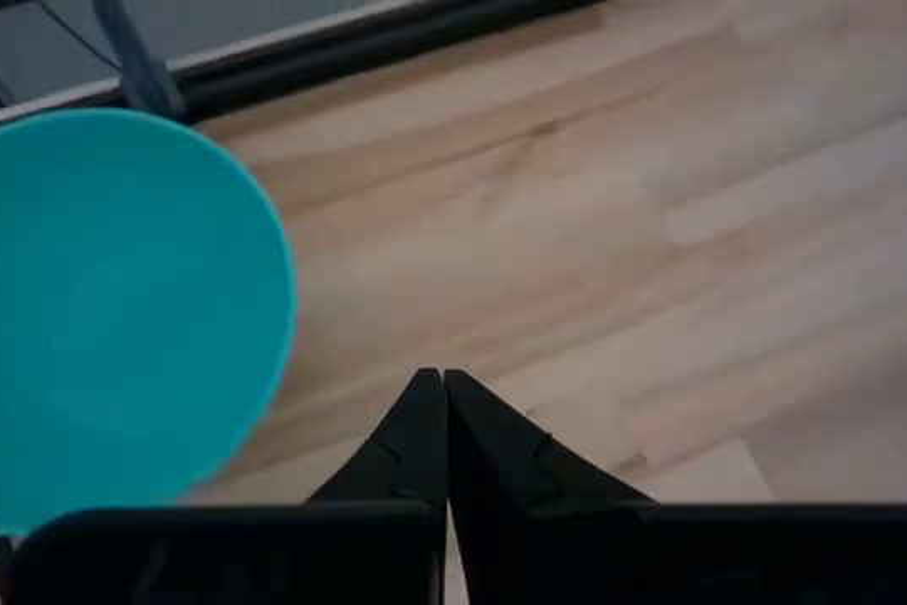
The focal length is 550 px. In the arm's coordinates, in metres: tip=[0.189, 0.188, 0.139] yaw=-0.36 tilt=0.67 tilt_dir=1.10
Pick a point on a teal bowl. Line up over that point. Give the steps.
Teal bowl: at (64, 311)
Where the gripper would land: (391, 449)
Gap right in the image ~ -0.145 m
Gap up in the image ~ 0.056 m
Image right, in the arm's axes = (cos(yaw), sin(yaw)) = (cos(-0.36), sin(-0.36)) = (0.936, -0.352)
Image up, in the arm's axes = (-sin(yaw), cos(yaw)) = (0.352, 0.936)
Move = gap right * image right + gap up * image up = -0.145 * (0.936, -0.352) + 0.056 * (0.352, 0.936) = (-0.116, 0.103) m
New position = tip + move = (0.189, 0.188) + (-0.116, 0.103) = (0.073, 0.291) m
Length of the move = sqrt((-0.116)**2 + 0.103**2) = 0.155 m
Lined up before the move (within 0.02 m)? 0.155 >= 0.02, so no
